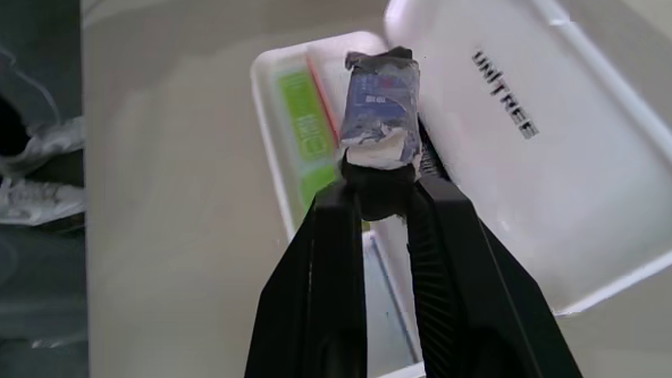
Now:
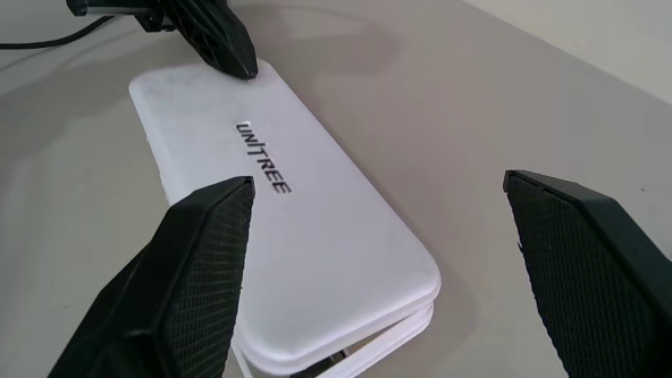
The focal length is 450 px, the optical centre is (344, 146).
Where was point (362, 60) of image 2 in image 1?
hidden
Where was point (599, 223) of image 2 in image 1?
on the gripper
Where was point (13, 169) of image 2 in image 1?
[128, 92]
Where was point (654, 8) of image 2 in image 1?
out of view
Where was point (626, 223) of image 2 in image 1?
on the gripper
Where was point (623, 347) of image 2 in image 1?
on the gripper
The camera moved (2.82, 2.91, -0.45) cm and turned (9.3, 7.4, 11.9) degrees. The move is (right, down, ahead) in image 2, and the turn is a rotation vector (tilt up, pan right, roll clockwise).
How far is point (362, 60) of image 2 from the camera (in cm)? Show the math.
Same point in image 1: hidden, so can't triangulate
Depth by eye ≈ 32.4 cm
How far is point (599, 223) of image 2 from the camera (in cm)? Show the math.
Same point in image 1: it moves with the camera, so can't triangulate
Depth by eye ≈ 7.0 cm
